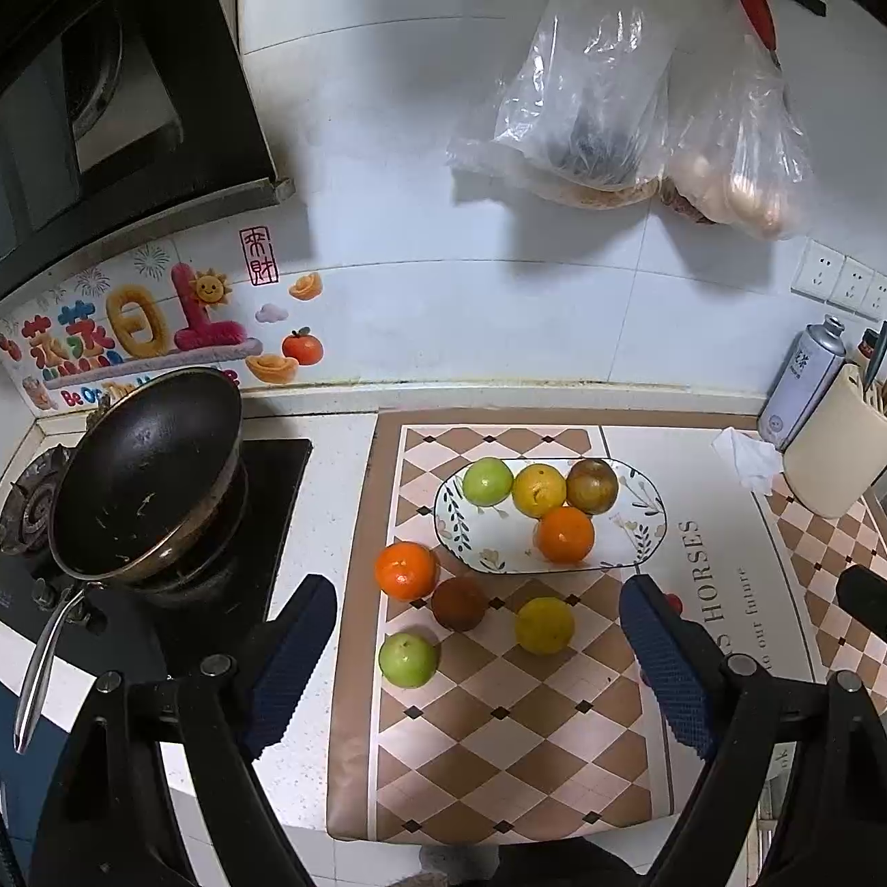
Question: Suppose a coordinate system puts the black wok at a higher x than the brownish fruit at x=593, y=485. Toward which image side, left or right, does x increase?
Answer: Left.

Question: If the black wok were dragged vertically to the bottom of the photo, would the bottom-right quarter contain it?
Answer: No.

